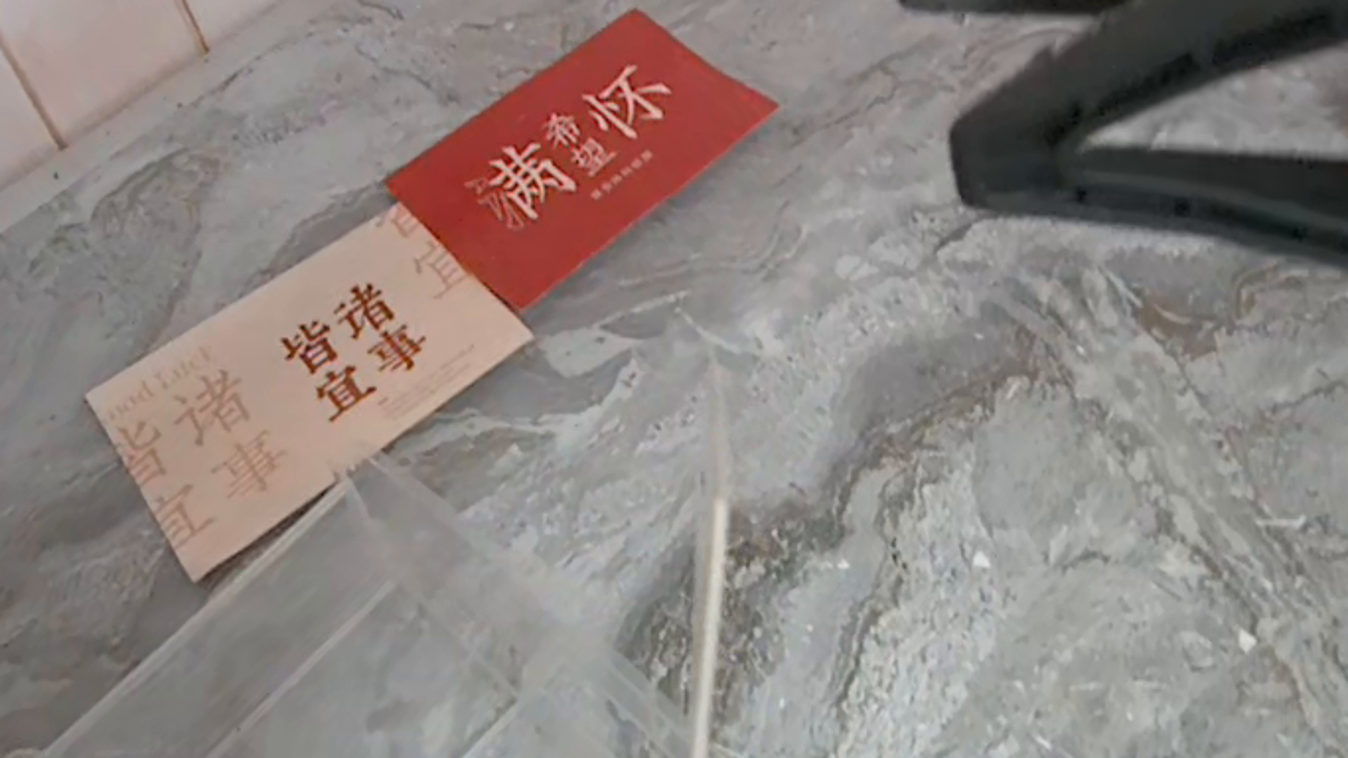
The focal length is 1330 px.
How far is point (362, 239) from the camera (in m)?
0.520
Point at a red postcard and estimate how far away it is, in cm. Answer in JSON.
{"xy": [610, 131], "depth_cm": 54.6}
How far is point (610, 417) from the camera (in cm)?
47.3
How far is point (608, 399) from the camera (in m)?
0.478
